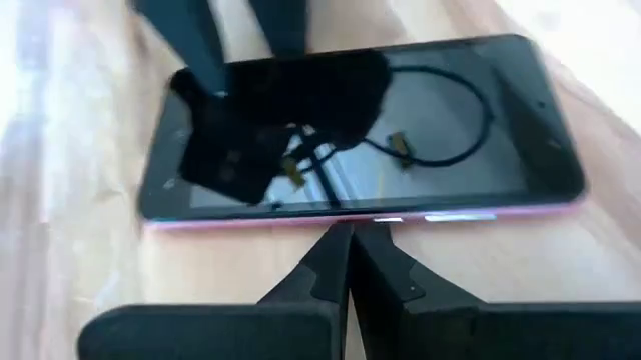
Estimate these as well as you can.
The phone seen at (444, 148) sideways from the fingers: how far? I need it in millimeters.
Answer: 30 millimeters right
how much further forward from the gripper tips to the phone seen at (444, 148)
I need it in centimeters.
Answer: 0.6 centimeters
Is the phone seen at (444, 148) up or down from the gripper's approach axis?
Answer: up
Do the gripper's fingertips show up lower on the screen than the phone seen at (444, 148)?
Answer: yes
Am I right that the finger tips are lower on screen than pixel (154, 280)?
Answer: no
